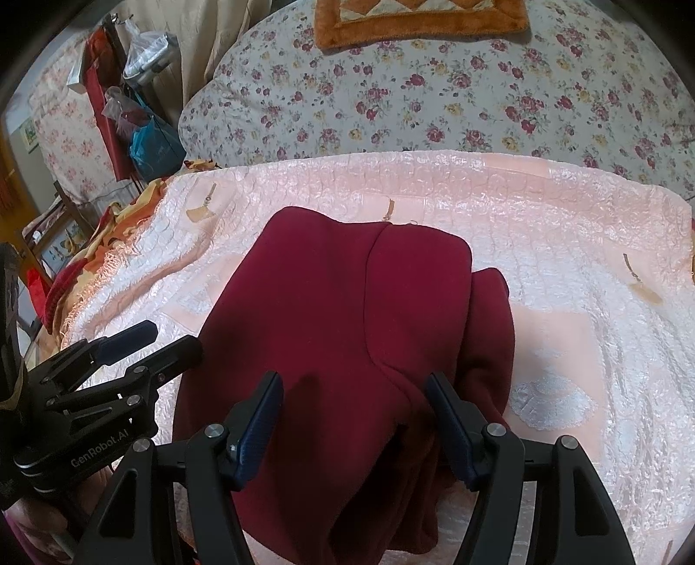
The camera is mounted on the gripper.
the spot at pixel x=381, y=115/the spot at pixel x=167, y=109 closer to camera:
The spot at pixel x=381, y=115.
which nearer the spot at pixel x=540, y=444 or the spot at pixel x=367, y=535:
The spot at pixel x=540, y=444.
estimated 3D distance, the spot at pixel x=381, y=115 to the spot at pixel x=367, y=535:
49.8 centimetres.
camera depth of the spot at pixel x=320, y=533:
8.3 centimetres.
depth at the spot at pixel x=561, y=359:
15.8 centimetres.
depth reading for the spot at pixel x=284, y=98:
43.7 centimetres.
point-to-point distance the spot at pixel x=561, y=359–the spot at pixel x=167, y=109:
150.6 centimetres.
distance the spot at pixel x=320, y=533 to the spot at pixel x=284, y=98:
66.1 centimetres.
